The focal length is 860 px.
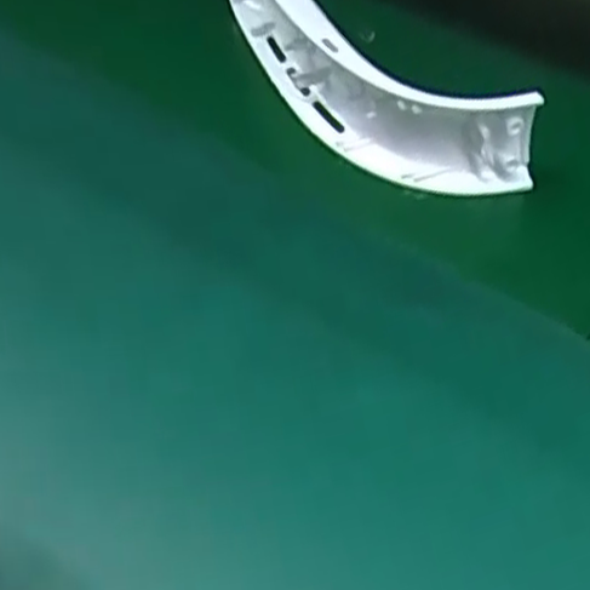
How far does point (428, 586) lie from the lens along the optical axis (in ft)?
0.845

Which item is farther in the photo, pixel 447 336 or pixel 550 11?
pixel 550 11

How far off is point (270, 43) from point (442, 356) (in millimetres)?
221

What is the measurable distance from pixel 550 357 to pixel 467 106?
0.363ft

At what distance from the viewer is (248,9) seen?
0.447 meters

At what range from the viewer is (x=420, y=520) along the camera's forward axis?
0.874 feet

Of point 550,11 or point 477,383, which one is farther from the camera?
point 550,11

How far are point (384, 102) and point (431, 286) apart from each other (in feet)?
0.281

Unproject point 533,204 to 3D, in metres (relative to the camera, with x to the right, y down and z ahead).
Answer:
(0.098, -0.037, 0.348)

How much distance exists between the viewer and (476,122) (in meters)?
0.329

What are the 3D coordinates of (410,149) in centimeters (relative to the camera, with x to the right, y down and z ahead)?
(4.7, -5.9, 35.4)

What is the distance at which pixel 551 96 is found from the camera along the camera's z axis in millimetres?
324

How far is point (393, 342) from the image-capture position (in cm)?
28.3

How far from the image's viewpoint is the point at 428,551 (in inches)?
10.28

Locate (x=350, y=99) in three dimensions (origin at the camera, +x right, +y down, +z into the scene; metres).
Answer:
(0.025, -0.083, 0.376)

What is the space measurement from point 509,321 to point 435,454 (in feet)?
0.166

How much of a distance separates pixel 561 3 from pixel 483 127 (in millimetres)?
726

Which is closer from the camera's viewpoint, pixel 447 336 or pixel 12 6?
pixel 447 336

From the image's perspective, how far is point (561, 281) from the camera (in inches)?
13.63

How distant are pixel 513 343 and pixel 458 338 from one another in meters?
0.018

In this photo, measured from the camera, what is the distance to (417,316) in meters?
0.289

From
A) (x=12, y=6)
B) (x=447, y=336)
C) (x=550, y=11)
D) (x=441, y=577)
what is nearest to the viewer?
(x=441, y=577)

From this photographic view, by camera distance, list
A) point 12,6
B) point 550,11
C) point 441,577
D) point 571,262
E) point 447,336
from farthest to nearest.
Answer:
1. point 550,11
2. point 12,6
3. point 571,262
4. point 447,336
5. point 441,577
